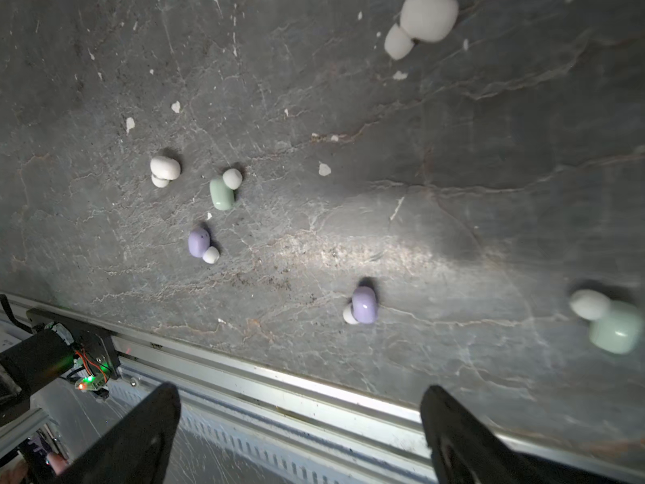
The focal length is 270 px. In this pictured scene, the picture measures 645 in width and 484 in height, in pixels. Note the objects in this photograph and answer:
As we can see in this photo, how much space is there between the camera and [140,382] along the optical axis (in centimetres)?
32.5

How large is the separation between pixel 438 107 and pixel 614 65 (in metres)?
0.057

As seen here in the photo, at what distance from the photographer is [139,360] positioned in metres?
0.319

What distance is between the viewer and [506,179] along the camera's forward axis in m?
0.130

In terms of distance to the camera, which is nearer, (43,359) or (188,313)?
(188,313)

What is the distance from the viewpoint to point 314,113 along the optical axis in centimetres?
14.9

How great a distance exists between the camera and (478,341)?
0.160 m

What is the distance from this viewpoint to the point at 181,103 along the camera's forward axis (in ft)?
0.576

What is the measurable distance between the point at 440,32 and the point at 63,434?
0.888 meters

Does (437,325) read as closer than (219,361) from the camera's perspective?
Yes

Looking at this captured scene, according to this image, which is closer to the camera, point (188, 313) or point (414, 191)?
point (414, 191)

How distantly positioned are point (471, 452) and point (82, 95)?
31.1 cm

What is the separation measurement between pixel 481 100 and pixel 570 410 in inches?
6.25

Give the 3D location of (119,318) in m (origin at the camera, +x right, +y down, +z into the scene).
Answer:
(-0.239, 0.084, 0.300)

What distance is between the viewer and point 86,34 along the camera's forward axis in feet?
0.603

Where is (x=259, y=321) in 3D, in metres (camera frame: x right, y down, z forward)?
(-0.052, 0.061, 0.217)

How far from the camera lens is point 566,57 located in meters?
0.111
